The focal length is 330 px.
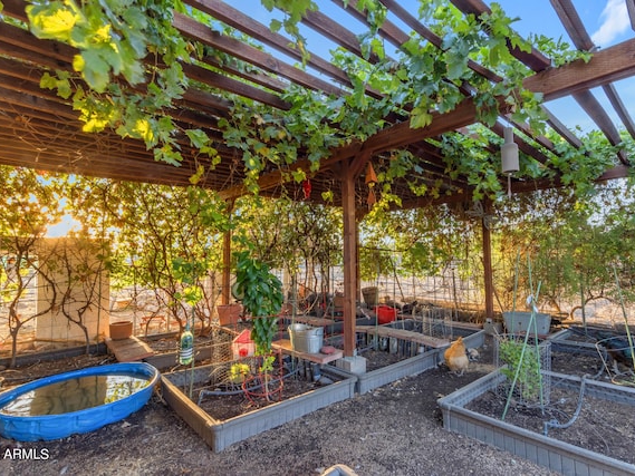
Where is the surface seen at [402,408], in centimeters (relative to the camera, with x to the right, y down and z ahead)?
(80, 159, 305)

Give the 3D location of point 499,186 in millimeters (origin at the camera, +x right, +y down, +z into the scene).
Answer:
(2456, -692, 4365)

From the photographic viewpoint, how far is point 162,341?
210 inches

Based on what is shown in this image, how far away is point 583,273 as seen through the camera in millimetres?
4763

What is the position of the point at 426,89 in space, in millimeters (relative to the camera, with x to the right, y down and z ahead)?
(754, -1019, 2238)

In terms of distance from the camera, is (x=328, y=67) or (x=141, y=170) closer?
(x=328, y=67)

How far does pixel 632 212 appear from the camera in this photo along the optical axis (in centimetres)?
444

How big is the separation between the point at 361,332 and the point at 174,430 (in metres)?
3.18

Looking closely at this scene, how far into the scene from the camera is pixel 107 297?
17.4 ft

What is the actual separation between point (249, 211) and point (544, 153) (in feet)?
15.5

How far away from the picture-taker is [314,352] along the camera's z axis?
359cm

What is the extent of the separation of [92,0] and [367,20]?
132cm

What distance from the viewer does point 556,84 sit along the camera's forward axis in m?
2.13

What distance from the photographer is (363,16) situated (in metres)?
1.74

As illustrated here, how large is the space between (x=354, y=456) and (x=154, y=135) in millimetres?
2549

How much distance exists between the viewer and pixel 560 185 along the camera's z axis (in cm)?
495

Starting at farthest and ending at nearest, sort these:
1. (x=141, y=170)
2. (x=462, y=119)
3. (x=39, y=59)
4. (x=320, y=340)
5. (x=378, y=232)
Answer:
(x=378, y=232) > (x=141, y=170) > (x=320, y=340) > (x=462, y=119) > (x=39, y=59)

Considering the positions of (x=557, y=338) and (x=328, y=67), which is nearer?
(x=328, y=67)

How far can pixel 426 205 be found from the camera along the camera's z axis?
254 inches

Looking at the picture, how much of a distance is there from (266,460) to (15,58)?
10.3 ft

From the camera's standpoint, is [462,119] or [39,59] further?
[462,119]

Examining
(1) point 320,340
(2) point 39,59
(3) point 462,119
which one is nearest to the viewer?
(2) point 39,59

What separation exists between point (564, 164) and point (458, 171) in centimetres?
135
